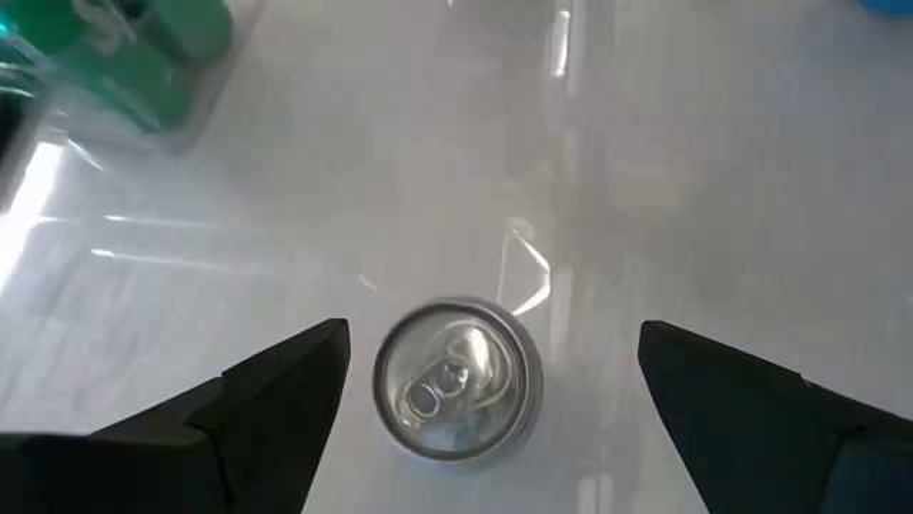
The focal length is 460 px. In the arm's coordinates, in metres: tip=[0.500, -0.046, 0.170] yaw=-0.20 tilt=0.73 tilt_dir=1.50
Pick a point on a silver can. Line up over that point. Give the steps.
Silver can: pixel (458, 364)
Going straight down, the gripper lands at: (506, 367)
Offset right in the picture ≈ -0.015 m
Offset up in the picture ≈ 0.001 m
Picture right, in the arm's axes = (cos(yaw), sin(yaw)) = (cos(-0.20), sin(-0.20)) = (0.980, -0.199)
Picture up, in the arm's axes = (-sin(yaw), cos(yaw)) = (0.199, 0.980)
Move = offset right * picture right + offset up * picture up = -0.015 * (0.980, -0.199) + 0.001 * (0.199, 0.980) = (-0.015, 0.004) m
Target = tip + move = (0.500, -0.046) + (-0.015, 0.004) = (0.485, -0.042) m
Length of the move = sqrt((-0.015)^2 + 0.004^2) = 0.016 m
Already lined up (within 0.02 m)? 0.016 < 0.02, so yes
